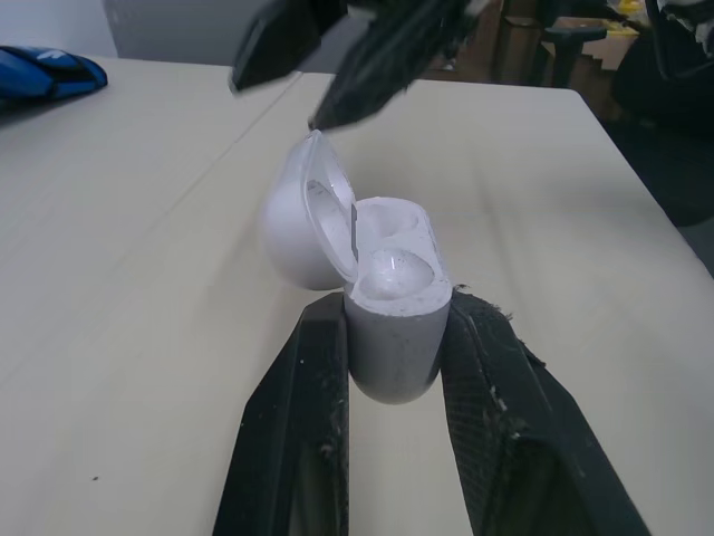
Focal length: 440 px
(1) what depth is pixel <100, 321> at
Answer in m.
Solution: 0.250
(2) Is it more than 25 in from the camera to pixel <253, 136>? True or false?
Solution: false
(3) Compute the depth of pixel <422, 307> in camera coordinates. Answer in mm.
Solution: 77
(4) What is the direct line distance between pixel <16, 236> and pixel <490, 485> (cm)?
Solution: 36.9
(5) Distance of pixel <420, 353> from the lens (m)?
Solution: 0.081
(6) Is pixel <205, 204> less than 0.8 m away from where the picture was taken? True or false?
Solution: true
